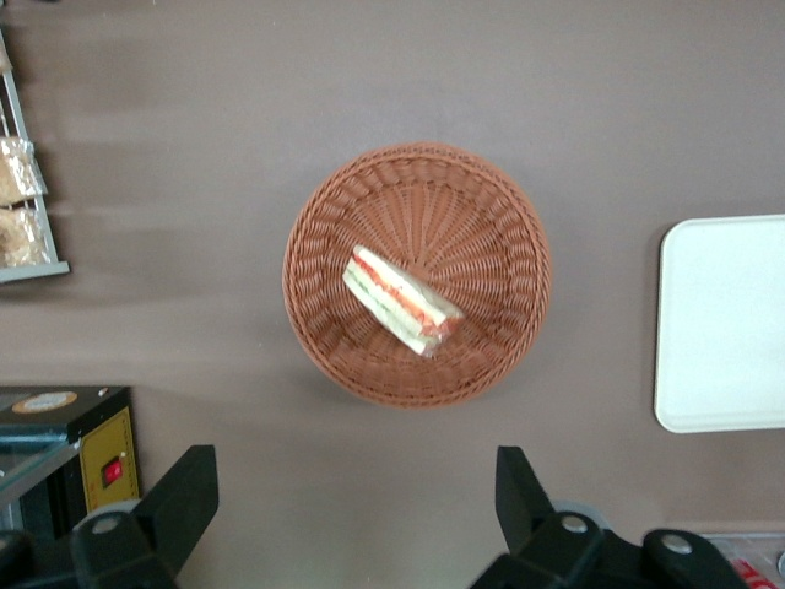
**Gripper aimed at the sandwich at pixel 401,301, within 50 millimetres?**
yep

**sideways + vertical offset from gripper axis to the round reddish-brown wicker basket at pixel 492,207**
The sideways and vertical offset from the gripper's axis to the round reddish-brown wicker basket at pixel 492,207 is 12.2 centimetres right and 9.3 centimetres up.

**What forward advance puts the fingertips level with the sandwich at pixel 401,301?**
That'd be 31.7 centimetres.

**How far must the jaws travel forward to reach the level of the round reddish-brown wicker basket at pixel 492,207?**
The round reddish-brown wicker basket at pixel 492,207: 38.8 centimetres.

